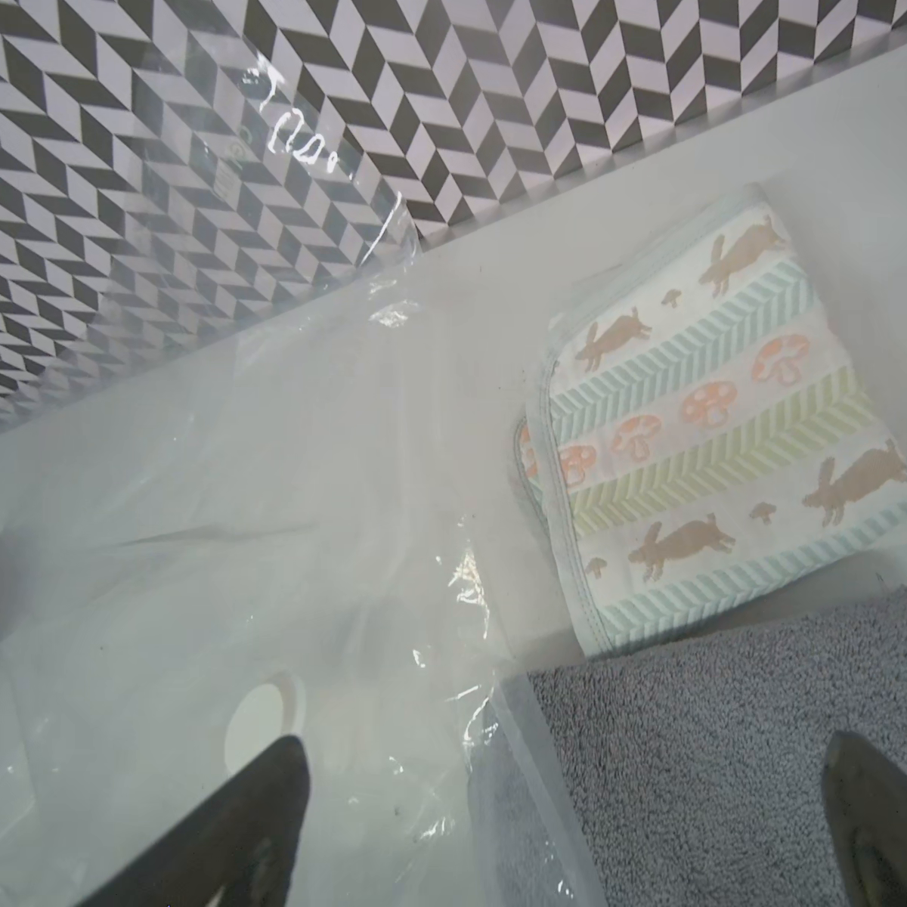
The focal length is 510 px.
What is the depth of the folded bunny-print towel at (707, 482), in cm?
26.6
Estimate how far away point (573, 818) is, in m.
0.212
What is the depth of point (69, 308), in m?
0.476
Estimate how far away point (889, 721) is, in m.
0.180
